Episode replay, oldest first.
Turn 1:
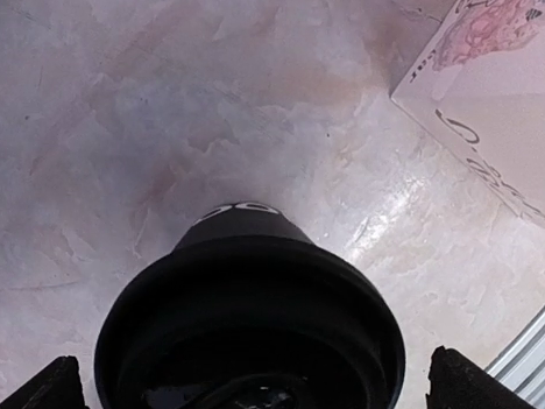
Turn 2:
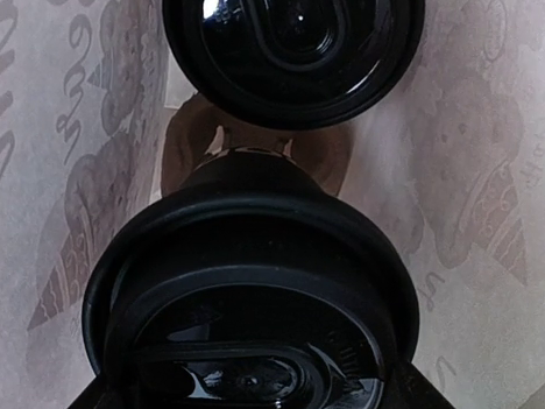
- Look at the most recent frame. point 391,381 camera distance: 8.6 centimetres.
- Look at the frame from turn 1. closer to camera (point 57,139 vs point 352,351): Point 352,351.
